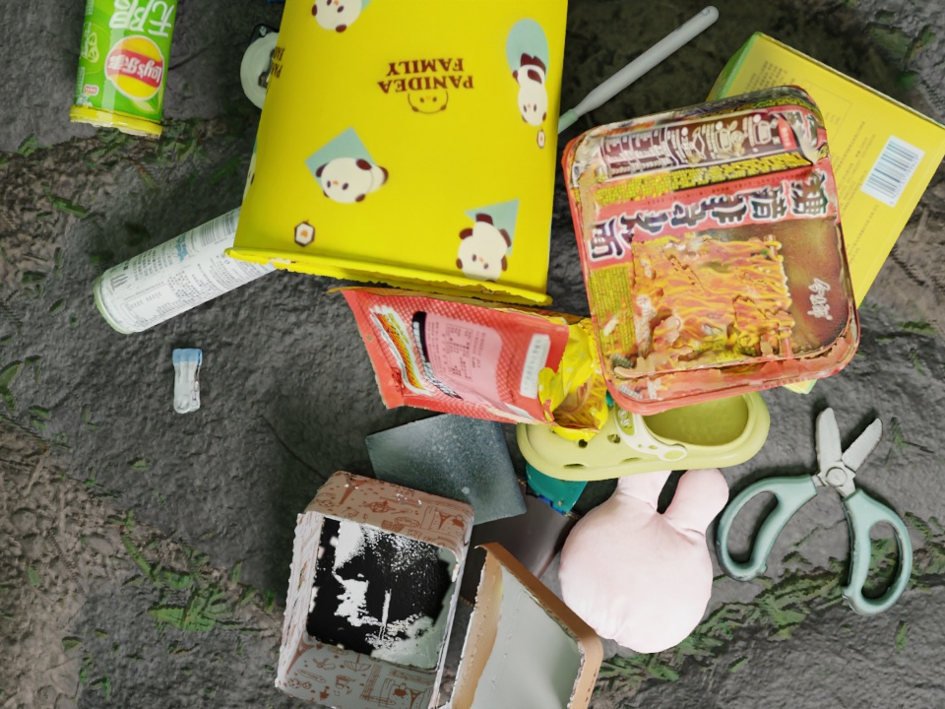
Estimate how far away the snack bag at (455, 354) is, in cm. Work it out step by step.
Edges: (334, 290), (605, 420)
Actual size across the line of sight ~ 22.2 cm
Size in the image = sqrt((605 - 334)**2 + (420 - 290)**2) = 301 px
Focal length ~ 900 px
Distance = focal length * actual size / size in the image = 900 * 22.2 / 301 = 66.4 cm
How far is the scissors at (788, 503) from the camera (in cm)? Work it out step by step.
Edges: (874, 420), (872, 615)
Actual size across the line of sight ~ 15.3 cm
Size in the image = sqrt((874 - 872)**2 + (615 - 420)**2) = 195 px
Distance = focal length * actual size / size in the image = 900 * 15.3 / 195 = 70.6 cm
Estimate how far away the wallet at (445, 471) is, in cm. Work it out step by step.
Edges: (373, 469), (515, 470)
Actual size across the line of sight ~ 11.7 cm
Size in the image = sqrt((515 - 373)**2 + (470 - 469)**2) = 142 px
Distance = focal length * actual size / size in the image = 900 * 11.7 / 142 = 74.2 cm
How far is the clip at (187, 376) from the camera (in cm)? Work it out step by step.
Edges: (187, 348), (187, 413)
Actual size across the line of sight ~ 5.6 cm
Size in the image = 413 - 348 = 65 px
Distance = focal length * actual size / size in the image = 900 * 5.6 / 65 = 77.5 cm
